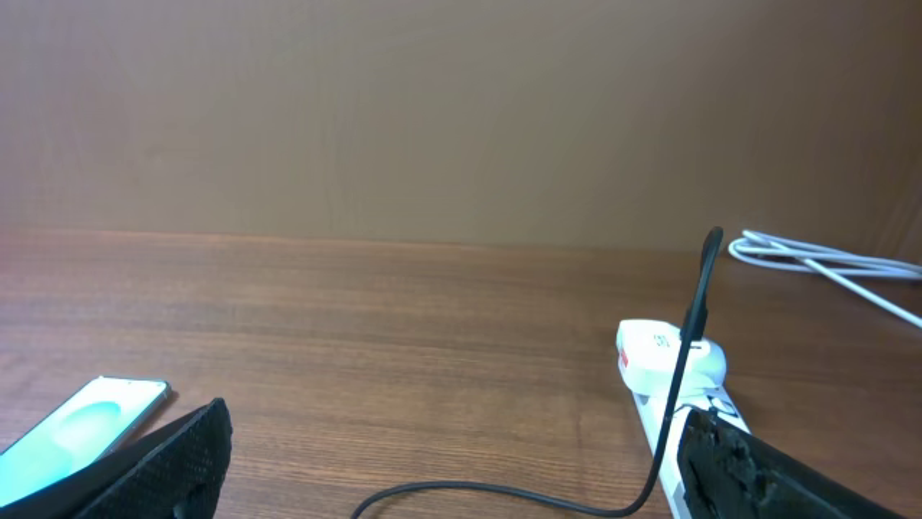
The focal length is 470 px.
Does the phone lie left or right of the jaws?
Pretty sure it's left.
